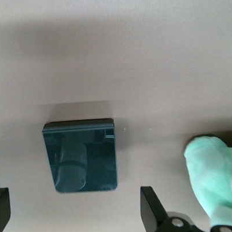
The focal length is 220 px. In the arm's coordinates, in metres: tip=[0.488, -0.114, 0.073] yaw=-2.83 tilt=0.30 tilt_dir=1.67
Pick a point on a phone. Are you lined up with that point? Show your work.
Phone: at (80, 154)
Spot straight below the gripper: (82, 142)
Offset right in the image ≈ -0.003 m
Offset up in the image ≈ -0.015 m
Image right, in the arm's axes = (cos(yaw), sin(yaw)) = (cos(-2.83), sin(-2.83)) = (-0.952, -0.307)
Image up, in the arm's axes = (-sin(yaw), cos(yaw)) = (0.307, -0.952)
Move = offset right × image right + offset up × image up = -0.003 × (-0.952, -0.307) + (-0.015) × (0.307, -0.952) = (-0.002, 0.015) m
New position = tip + move = (0.488, -0.114) + (-0.002, 0.015) = (0.486, -0.099) m
Distance to move = √((-0.002)² + 0.015²) = 0.015 m
Lined up (within 0.02 m)? 0.015 < 0.02, so yes
